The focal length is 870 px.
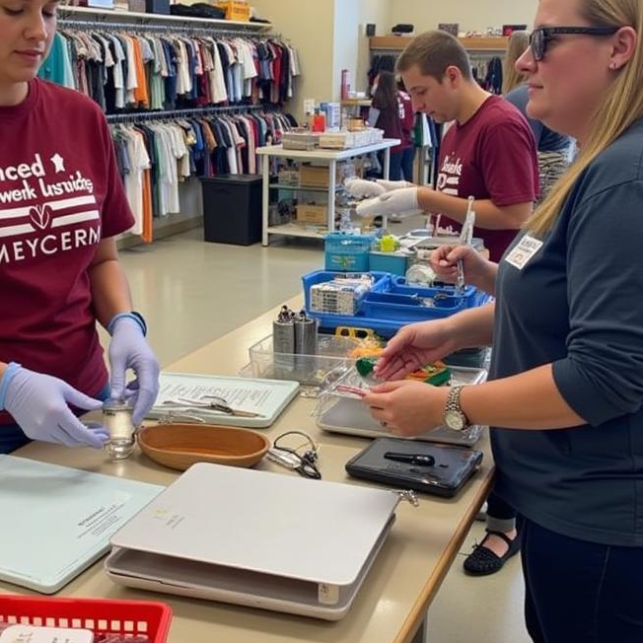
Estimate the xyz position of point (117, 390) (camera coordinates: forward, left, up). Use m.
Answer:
(1.53, 0.36, -0.12)

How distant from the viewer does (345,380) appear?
1.79m

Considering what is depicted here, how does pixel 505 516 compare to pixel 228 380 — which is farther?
pixel 505 516

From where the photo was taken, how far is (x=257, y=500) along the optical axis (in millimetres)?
1229

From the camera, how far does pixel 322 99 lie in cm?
974

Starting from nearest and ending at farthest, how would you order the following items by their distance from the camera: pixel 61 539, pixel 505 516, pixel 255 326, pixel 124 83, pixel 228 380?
1. pixel 61 539
2. pixel 228 380
3. pixel 255 326
4. pixel 505 516
5. pixel 124 83

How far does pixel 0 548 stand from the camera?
1.14 metres

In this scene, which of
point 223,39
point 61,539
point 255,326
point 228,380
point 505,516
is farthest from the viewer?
point 223,39

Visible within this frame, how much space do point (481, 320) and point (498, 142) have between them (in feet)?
4.09

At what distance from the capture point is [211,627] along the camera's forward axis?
1.04 meters

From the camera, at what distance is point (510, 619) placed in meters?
2.51

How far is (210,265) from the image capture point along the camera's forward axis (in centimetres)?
691

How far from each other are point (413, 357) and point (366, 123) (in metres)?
7.80

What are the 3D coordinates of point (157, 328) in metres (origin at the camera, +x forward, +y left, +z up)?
(5.10, 0.97, -0.04)

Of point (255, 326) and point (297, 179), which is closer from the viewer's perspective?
point (255, 326)

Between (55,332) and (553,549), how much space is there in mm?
900

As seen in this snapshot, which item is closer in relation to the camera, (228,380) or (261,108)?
(228,380)

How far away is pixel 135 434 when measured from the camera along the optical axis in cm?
151

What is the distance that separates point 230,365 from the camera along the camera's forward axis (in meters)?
1.98

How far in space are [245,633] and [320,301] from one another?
1.17 metres

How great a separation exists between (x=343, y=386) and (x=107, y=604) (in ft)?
2.76

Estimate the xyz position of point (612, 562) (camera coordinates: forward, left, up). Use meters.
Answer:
(1.19, -0.39, -0.33)

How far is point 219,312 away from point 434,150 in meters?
6.38
